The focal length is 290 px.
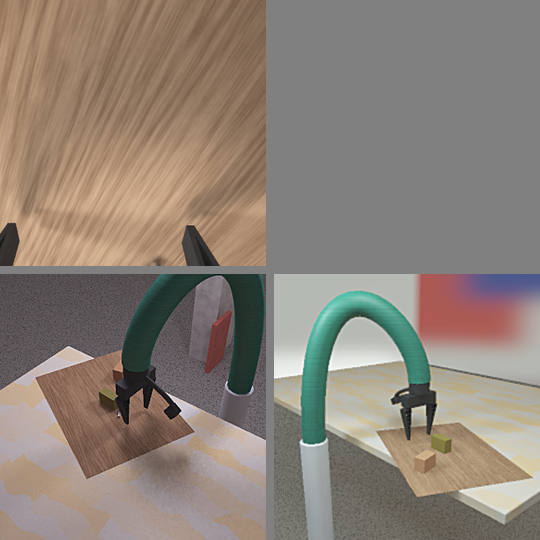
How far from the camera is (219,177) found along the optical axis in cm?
14.3

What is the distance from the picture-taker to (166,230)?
163 mm

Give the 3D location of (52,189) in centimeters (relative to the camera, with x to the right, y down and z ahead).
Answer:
(-4.0, 2.8, 14.0)

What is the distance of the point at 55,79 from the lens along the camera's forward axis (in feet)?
0.356

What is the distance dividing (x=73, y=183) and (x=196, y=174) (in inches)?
2.38

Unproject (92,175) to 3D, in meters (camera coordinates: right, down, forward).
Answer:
(-0.020, 0.021, 0.137)

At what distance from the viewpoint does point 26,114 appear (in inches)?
4.55

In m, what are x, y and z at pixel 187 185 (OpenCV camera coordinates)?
(0.027, 0.026, 0.145)

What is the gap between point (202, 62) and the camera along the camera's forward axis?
11.0 cm

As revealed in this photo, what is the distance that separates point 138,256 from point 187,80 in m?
0.115

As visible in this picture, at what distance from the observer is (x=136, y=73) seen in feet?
0.360

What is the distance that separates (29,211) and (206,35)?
11.9cm

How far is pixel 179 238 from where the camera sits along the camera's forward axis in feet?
0.550

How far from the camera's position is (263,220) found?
0.536ft

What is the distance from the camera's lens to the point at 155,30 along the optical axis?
10.2 cm
